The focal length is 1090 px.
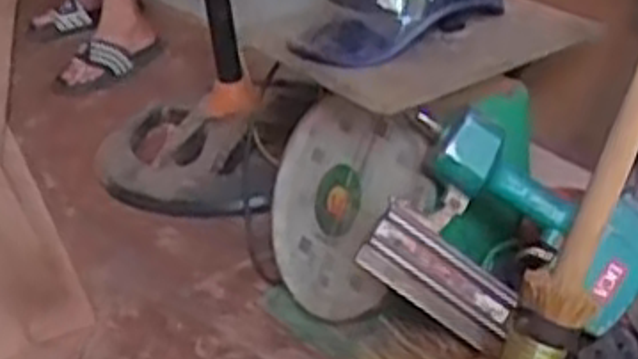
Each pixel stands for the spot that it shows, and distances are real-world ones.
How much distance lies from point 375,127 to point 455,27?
0.488ft

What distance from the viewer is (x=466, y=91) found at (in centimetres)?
125.8

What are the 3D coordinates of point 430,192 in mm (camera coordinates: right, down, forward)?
(121, 14, 1168)

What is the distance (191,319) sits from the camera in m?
1.399

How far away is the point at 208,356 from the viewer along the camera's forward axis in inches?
52.23

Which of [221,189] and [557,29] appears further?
[221,189]

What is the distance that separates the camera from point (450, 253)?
1.168 meters

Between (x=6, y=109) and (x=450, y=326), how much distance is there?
3.579 ft

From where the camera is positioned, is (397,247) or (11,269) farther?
(11,269)

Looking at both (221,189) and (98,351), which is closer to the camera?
(98,351)

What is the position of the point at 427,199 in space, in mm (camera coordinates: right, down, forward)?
(117, 22, 1165)

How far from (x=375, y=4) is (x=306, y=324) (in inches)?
16.33

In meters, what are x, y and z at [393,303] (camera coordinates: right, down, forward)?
(0.084, 0.138, 1.217)

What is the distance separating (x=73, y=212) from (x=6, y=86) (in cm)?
50.3

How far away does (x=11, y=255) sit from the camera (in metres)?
1.476

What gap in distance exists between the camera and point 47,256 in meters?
1.496

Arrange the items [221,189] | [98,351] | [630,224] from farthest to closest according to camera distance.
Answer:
[221,189] → [98,351] → [630,224]

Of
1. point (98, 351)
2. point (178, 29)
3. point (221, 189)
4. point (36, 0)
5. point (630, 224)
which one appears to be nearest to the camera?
point (630, 224)

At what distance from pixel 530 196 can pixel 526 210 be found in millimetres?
17

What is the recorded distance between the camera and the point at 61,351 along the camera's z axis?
136.2 centimetres

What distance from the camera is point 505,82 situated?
1274mm

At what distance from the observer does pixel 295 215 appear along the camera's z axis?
1.349 meters

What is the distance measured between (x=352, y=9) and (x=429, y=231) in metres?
0.263
